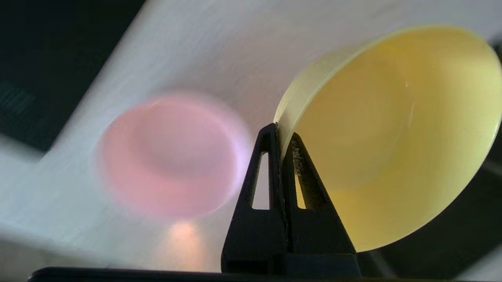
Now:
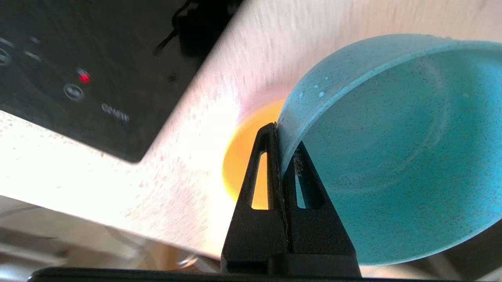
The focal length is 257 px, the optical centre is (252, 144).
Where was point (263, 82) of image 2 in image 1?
[176, 84]
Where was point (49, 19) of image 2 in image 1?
out of view
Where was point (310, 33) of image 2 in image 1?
[220, 38]
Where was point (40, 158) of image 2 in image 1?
out of view
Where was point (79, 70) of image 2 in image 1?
out of view
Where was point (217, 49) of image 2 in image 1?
[123, 47]
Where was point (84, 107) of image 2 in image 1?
out of view
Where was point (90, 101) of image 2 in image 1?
out of view
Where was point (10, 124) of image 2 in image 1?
out of view
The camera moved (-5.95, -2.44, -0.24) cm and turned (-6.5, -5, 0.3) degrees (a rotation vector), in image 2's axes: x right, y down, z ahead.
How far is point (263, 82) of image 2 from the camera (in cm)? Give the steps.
Same point in image 1: (176, 84)
Lens distortion: small
Without the rotation = (176, 84) rotated by (6.5, 5, -0.3) degrees = (197, 54)
Disparity in x = 197 - 263 = -66 px
Pixels from centre = 197 - 252 = -55 px
Depth = (focal length * move right - pixels from centre * move ahead) / disparity = (257 * (-5.95) - (-55) * (-0.24)) / (-66) = (-1529.15 - 13.2) / (-66) = -1542.35 / (-66) = 23.4 cm
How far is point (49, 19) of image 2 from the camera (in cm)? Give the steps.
Same point in image 1: out of view, so can't triangulate
Estimated depth: about 17.2 cm
